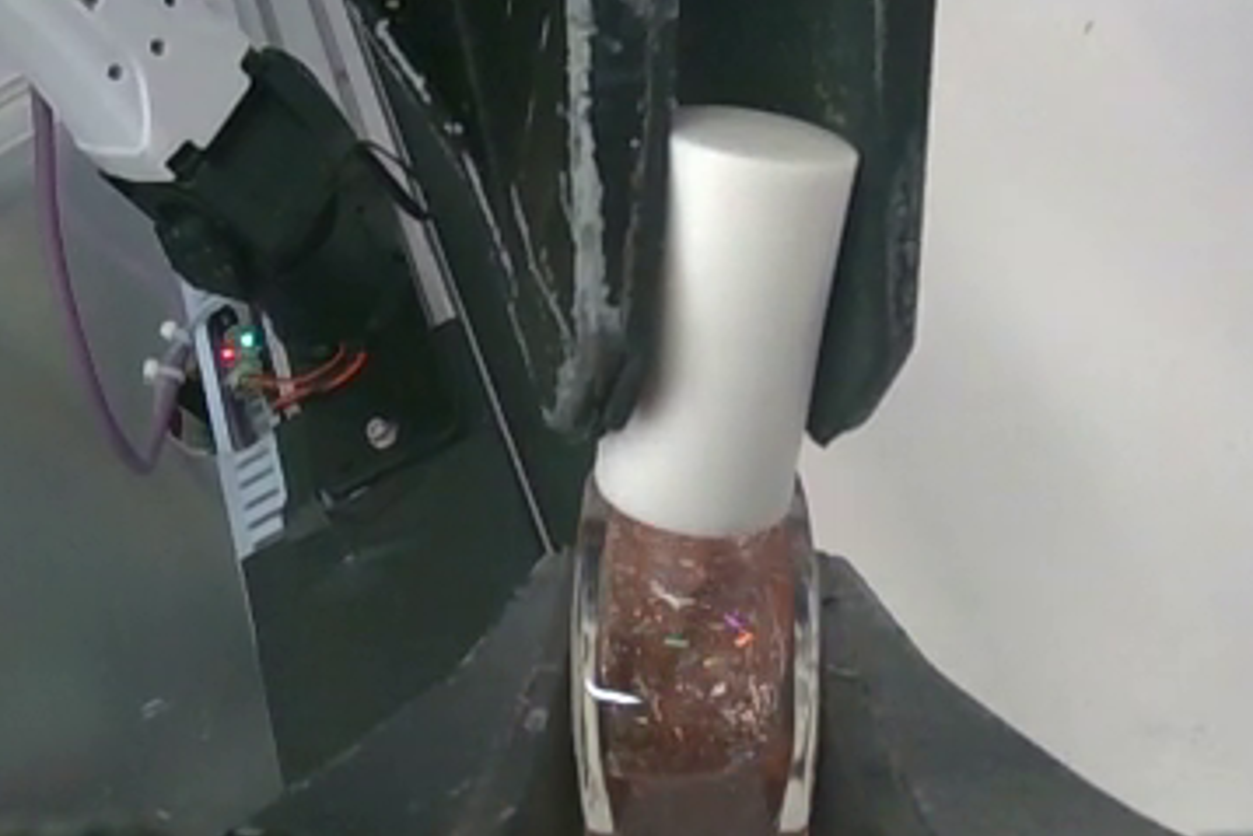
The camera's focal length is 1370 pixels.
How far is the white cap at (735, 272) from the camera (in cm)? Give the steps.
True size ≈ 3.2 cm
Endpoints: (684, 534), (768, 112)
Size in pixels = √((768 - 684)² + (534 - 112)²) = 430 px
Depth = focal length · true size / size in pixels = 1370 · 3.2 / 430 = 10.2 cm
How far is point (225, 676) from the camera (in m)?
0.566
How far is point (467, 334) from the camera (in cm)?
61.4
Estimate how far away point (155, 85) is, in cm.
48.1
